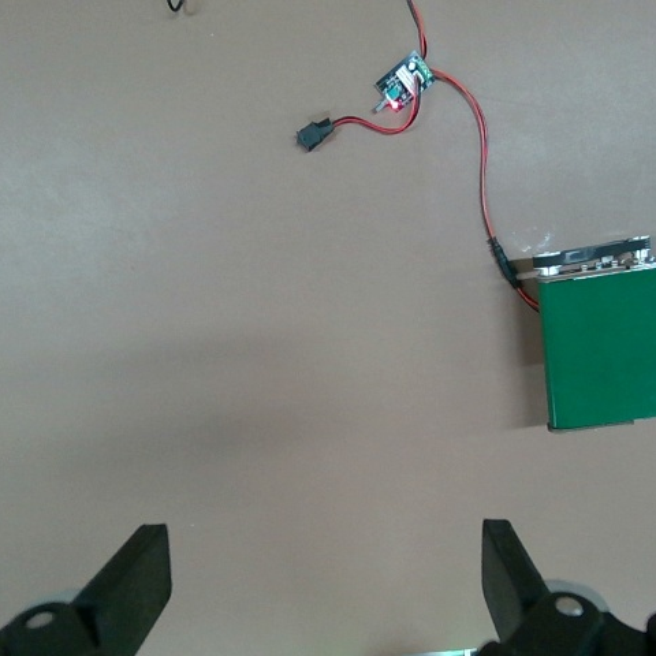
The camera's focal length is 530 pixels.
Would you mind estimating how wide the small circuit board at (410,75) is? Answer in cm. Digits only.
3.6
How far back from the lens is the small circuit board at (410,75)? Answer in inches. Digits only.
20.3
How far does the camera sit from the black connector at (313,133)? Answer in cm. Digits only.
52.8
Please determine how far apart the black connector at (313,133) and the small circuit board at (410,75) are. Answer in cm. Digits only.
11.0
